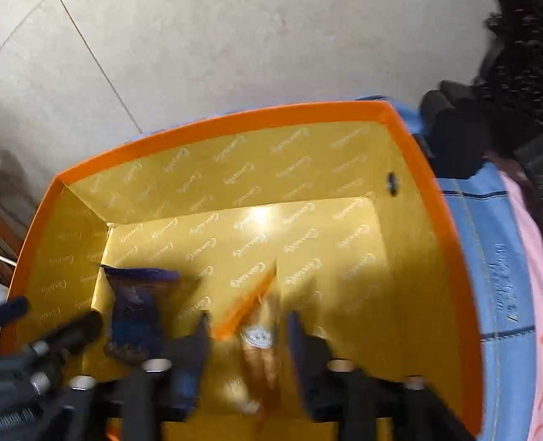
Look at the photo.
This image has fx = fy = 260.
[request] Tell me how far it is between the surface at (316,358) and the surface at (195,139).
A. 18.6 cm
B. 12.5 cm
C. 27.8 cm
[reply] A
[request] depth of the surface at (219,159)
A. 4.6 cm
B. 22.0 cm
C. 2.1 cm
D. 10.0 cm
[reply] B
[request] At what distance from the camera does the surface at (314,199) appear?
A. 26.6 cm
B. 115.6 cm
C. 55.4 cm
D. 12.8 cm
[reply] A
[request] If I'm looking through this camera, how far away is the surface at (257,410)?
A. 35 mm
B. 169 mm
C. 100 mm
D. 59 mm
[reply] B
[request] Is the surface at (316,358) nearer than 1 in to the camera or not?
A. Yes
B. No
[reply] B
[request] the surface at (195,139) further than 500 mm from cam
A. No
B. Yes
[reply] A
